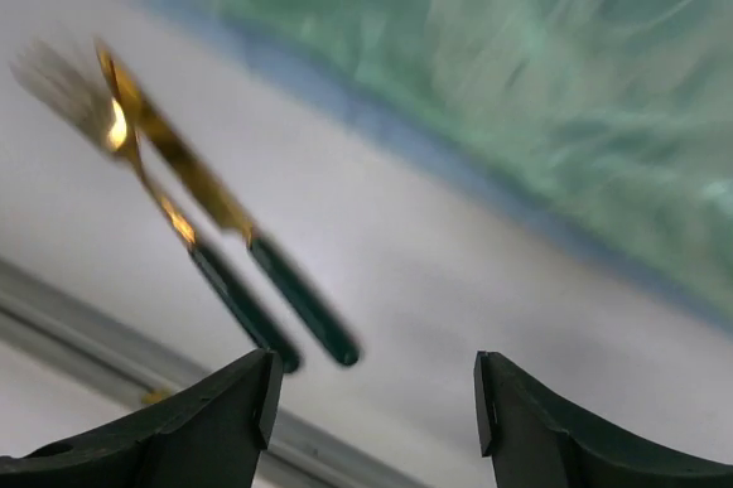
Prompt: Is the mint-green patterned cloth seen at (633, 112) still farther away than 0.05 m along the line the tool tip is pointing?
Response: Yes.

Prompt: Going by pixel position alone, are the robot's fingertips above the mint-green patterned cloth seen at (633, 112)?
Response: No.

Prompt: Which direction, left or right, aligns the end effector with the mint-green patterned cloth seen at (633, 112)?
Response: Right, no doubt.

